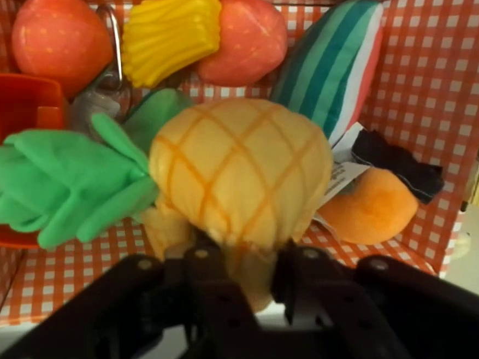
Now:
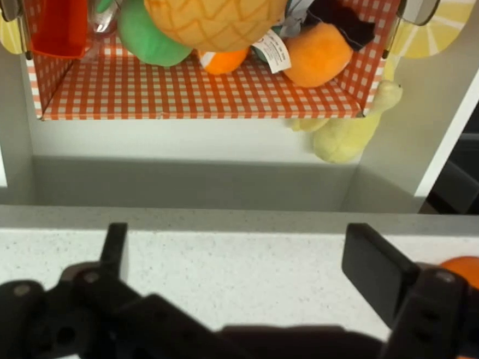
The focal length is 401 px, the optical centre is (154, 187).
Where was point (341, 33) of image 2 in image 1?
[401, 181]
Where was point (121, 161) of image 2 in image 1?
hidden
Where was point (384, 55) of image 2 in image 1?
[462, 207]
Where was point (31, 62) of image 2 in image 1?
out of view
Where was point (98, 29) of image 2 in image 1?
hidden
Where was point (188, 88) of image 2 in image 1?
hidden
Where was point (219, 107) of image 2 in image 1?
hidden
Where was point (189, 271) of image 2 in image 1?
out of view
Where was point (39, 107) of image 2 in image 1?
out of view
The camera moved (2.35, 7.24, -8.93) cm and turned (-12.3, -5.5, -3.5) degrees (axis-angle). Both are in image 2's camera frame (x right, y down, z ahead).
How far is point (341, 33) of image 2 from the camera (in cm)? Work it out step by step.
Match in image 1: (401, 181)
Lens distortion: small
Without the rotation = (401, 181) rotated by (12.3, 5.5, 3.5) degrees = (467, 108)
Shift in x = 467 - 341 = 126 px
Pixels from centre = 467 - 154 = 313 px
Depth = (focal length * move right - pixels from centre * move ahead) / shift = (401 * 2.35 - 313 * (-8.93)) / 126 = (942.35 - (-2795.09)) / 126 = 3737.44 / 126 = 29.7 cm
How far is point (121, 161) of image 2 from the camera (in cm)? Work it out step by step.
Match in image 1: hidden, so can't triangulate
Depth ≈ 44.4 cm
